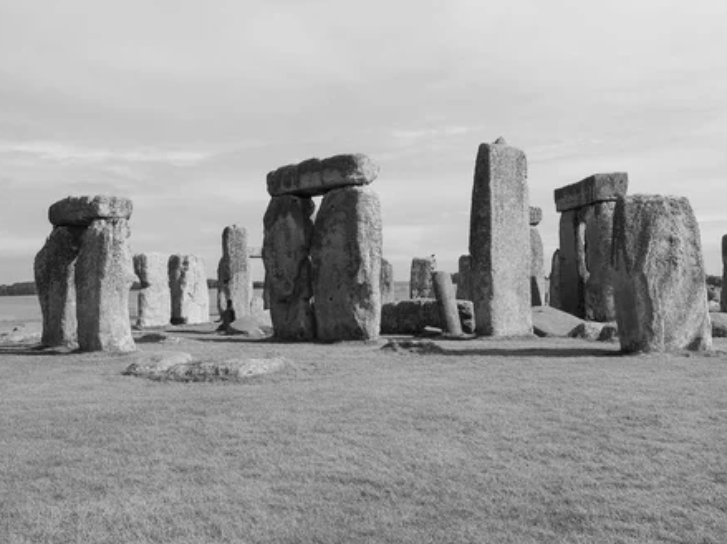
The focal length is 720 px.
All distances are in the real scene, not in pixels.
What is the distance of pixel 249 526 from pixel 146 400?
3.90 metres

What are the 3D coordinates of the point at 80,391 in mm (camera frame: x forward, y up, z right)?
(8153, -1325, -3130)

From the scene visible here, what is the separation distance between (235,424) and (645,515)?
3443mm

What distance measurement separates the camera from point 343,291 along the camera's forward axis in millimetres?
13976

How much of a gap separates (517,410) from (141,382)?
4.56 meters

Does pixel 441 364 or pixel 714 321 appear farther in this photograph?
pixel 714 321

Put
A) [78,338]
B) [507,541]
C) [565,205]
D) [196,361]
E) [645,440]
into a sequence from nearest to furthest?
[507,541] < [645,440] < [196,361] < [78,338] < [565,205]

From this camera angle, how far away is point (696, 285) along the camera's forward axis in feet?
33.3

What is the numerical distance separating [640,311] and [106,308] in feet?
27.5

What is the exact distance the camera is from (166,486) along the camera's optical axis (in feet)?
14.3

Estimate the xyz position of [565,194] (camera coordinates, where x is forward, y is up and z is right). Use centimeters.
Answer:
(2053, 222, 578)

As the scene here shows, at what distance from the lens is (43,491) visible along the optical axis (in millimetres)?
4352

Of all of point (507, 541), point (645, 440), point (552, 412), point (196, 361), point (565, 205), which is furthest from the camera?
point (565, 205)

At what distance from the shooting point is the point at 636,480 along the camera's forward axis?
420cm

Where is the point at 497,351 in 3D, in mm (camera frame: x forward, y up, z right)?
(11145, -1238, 2087)

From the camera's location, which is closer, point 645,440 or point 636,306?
point 645,440

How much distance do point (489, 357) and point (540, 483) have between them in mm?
6161

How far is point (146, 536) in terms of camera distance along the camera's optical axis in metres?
3.57

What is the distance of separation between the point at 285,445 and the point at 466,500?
1.75 metres

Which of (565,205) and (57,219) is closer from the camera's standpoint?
(57,219)

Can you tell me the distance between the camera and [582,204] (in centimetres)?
1983

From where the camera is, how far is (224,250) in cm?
2215

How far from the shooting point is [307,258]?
15.4 meters
